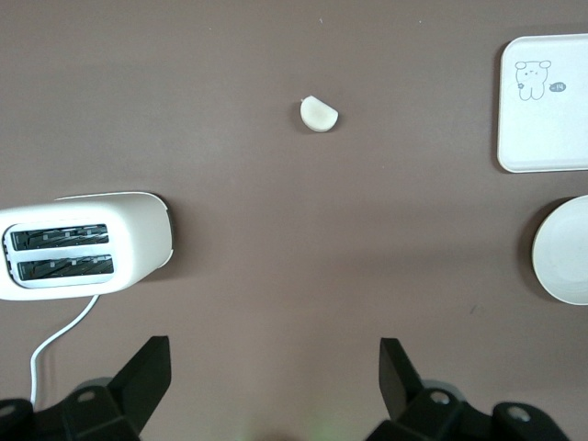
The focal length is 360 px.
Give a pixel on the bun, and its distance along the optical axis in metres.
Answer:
(319,114), 0.572 metres

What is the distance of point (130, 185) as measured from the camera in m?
0.612

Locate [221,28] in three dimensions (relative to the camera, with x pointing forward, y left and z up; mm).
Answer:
(580, 123, 321)

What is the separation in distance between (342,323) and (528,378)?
38.2cm

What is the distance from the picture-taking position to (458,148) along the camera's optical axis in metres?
0.615

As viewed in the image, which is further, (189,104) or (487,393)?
(487,393)

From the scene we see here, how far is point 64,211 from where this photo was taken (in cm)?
46.5

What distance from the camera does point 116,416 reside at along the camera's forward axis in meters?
0.098

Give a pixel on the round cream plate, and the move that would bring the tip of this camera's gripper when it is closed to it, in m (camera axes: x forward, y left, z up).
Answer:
[562, 250], offset (0.473, -0.491, 0.015)

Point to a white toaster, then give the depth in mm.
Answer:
(81, 246), 485 mm

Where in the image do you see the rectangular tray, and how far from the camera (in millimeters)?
(548, 129), 610 millimeters

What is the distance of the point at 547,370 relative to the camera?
67.8 cm

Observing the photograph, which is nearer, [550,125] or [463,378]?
[550,125]

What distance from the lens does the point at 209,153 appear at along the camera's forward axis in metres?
0.608

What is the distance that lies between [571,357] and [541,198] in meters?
0.317

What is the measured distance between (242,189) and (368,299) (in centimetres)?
30.1

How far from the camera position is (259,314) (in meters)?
0.650

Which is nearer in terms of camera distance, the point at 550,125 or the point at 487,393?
the point at 550,125

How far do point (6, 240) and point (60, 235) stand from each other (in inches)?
2.31

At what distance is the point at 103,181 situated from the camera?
61.1 centimetres

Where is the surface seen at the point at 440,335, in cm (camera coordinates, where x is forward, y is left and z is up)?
(66.3, -26.9, -20.8)
